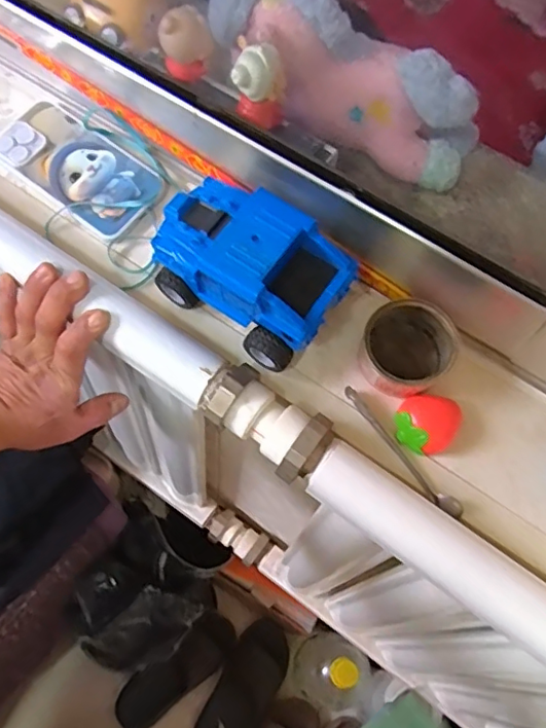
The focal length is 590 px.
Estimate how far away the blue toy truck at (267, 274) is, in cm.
43.4
